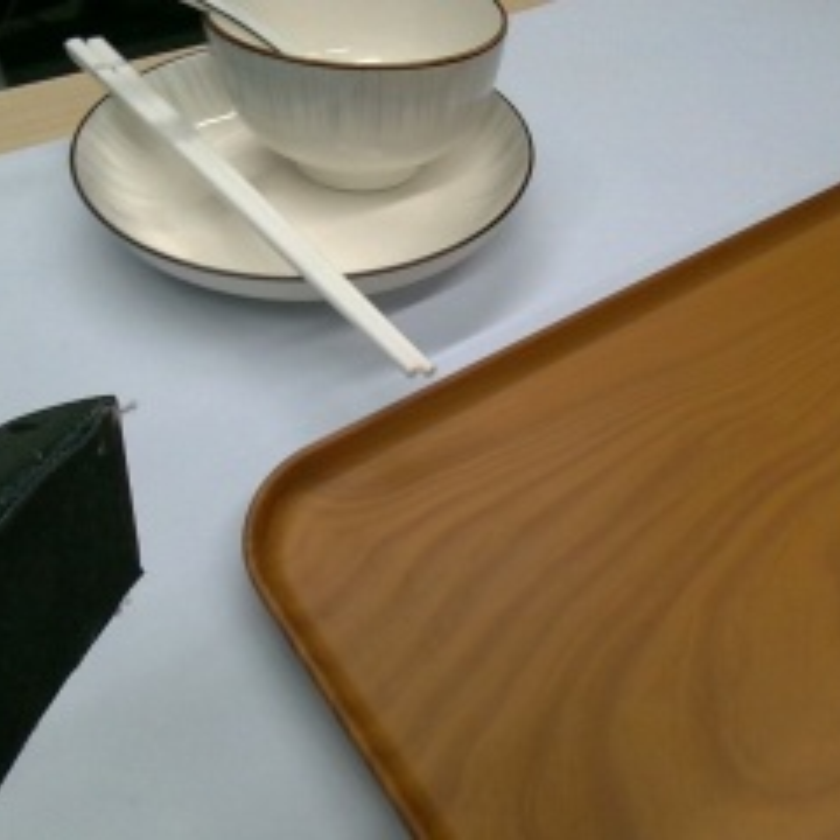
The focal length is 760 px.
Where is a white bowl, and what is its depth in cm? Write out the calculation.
Position in the image: (362, 103)
Opposite edges: (232, 94), (491, 94)
Apparent span = 491 − 232 = 259 px
Physical span ≈ 9.6 cm
Depth = focal length × physical span / apparent span = 760 × 9.6 / 259 = 28.2 cm
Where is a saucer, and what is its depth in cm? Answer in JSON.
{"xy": [404, 232], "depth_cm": 30.6}
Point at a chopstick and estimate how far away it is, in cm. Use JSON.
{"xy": [92, 54], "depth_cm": 31.9}
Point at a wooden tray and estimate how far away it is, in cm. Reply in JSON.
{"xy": [607, 649], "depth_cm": 20.1}
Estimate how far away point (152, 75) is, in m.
0.332
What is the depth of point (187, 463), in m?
0.233
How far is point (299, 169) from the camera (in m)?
0.326
